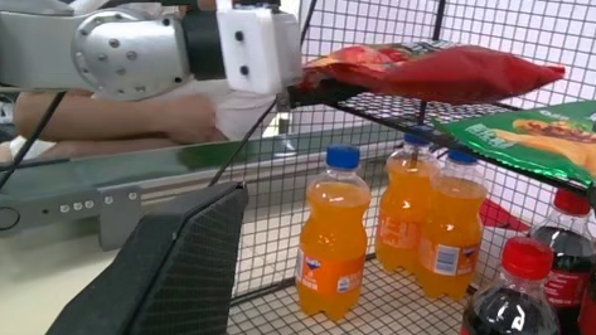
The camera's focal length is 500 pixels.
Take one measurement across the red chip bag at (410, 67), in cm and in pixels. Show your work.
Real size ≈ 18.2 cm
Opposite edges: (323, 57), (543, 84)
Apparent size = sqrt((543 - 323)^2 + (84 - 57)^2) = 222 px
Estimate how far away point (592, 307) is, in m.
0.35
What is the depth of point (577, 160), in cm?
25.2
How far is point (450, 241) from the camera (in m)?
0.47
